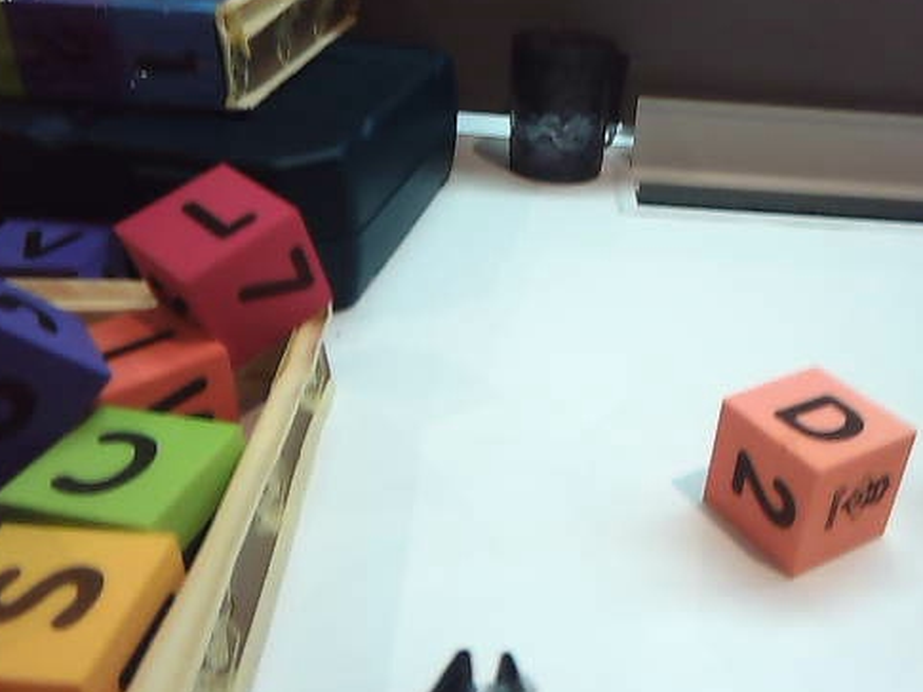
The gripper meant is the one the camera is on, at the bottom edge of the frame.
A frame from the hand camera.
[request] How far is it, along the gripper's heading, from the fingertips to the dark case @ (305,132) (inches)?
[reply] ~14.7 inches
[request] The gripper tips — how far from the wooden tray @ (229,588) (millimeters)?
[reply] ~180 millimeters
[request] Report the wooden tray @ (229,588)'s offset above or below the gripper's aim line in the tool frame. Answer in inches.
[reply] down: 4.1 inches
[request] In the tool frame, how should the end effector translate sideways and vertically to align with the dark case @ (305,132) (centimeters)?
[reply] left: 12.8 centimeters, down: 4.2 centimeters
